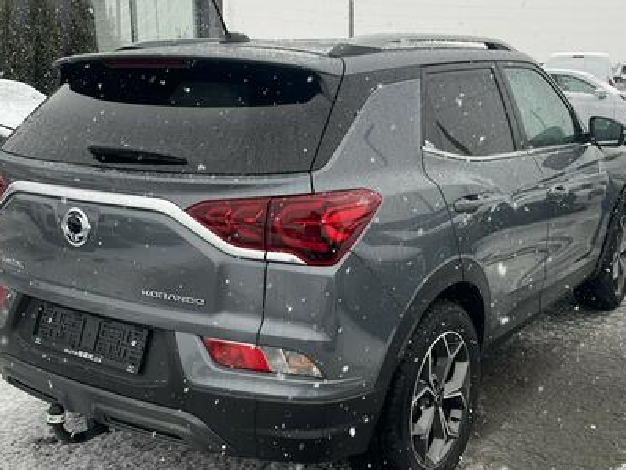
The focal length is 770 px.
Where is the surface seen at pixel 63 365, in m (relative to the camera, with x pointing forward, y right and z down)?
(2.66, -0.86, 0.45)

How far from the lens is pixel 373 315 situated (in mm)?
2475

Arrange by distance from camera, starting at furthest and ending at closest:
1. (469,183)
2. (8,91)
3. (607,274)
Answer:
(8,91), (607,274), (469,183)

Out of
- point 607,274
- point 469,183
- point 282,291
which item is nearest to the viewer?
point 282,291

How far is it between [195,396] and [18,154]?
4.02ft

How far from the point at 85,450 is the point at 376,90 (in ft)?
6.38

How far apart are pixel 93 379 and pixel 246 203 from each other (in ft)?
2.76

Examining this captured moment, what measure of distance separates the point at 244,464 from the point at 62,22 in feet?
51.8

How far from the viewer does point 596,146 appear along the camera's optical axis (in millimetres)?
4702

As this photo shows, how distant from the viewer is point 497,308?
3.35 meters

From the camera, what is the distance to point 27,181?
2.75 m

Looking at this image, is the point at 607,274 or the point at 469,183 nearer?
the point at 469,183

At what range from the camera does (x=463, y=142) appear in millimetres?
3143

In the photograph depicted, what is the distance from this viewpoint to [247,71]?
254cm

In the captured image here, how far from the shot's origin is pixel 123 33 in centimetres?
1909

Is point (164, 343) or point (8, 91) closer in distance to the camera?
point (164, 343)

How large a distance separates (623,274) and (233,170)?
391 centimetres

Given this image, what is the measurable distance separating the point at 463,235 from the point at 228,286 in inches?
41.4

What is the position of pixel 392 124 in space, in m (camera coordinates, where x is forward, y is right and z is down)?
(2.73, 0.28, -0.39)

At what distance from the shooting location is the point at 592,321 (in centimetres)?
512

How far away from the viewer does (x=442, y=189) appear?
286 centimetres

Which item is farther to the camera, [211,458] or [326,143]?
[211,458]

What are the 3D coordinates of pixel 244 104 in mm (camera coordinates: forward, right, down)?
(2507, -222, -423)
